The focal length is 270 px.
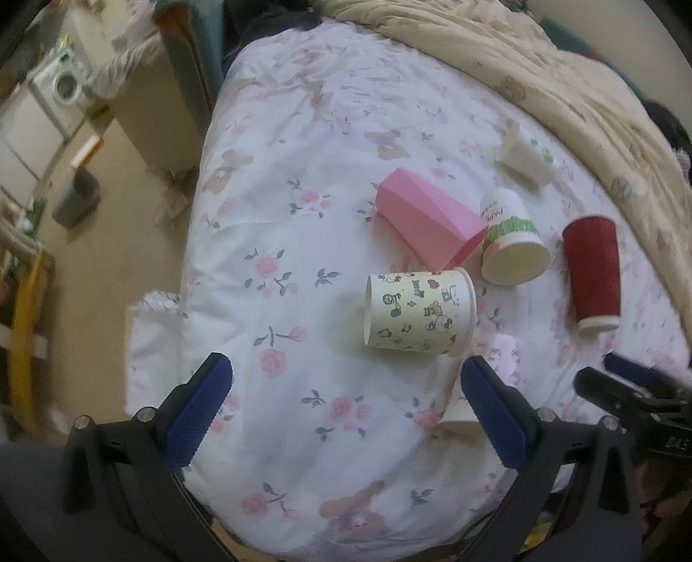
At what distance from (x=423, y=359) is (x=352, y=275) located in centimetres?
9.5

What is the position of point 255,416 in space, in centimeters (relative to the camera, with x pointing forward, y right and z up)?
(17.0, -6.5, -9.7)

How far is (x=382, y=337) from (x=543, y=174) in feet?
1.069

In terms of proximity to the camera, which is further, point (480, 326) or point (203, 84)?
point (203, 84)

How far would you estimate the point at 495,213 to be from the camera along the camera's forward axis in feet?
0.749

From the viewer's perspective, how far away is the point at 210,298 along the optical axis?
8.01 inches

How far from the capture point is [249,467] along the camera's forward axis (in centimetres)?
15.2

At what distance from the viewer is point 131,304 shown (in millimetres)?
699

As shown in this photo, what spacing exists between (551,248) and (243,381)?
0.366m

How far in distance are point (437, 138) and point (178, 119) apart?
26.42 inches

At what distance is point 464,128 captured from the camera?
13.41 inches

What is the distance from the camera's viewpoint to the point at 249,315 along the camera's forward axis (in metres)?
0.204

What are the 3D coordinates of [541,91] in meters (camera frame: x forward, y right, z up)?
(0.318, 0.376, 0.364)

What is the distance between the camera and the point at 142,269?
0.739 meters

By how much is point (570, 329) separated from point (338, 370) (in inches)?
10.31

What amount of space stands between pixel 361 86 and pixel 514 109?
0.990 ft

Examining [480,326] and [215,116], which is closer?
[480,326]

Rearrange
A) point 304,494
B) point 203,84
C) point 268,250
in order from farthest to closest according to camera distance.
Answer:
point 203,84 > point 268,250 > point 304,494

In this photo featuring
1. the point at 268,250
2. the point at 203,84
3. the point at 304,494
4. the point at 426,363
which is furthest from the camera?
the point at 203,84

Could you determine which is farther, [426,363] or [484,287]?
[484,287]

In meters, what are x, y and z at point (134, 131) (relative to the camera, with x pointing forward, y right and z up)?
(0.535, -0.638, 0.451)

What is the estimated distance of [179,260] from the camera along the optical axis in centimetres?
75.1

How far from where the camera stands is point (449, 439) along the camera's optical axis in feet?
0.604
